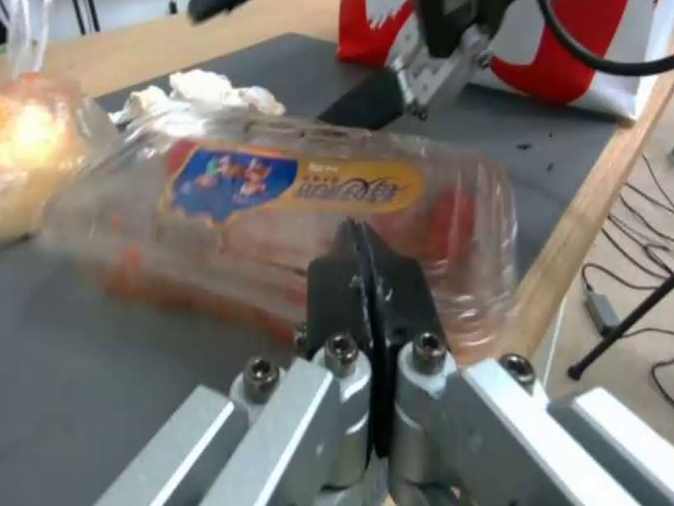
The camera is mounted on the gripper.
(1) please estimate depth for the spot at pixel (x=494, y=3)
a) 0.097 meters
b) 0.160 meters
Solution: b
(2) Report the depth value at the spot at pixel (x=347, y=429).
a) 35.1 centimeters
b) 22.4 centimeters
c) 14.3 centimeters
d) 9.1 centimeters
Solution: d
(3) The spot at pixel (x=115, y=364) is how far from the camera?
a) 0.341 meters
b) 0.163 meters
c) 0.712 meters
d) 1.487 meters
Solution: b
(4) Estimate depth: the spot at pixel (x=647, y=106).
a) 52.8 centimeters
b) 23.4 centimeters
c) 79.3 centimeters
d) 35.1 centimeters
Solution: d
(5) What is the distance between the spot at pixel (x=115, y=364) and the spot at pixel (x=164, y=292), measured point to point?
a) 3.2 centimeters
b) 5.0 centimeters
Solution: a
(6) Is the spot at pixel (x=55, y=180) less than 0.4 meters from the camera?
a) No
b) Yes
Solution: b
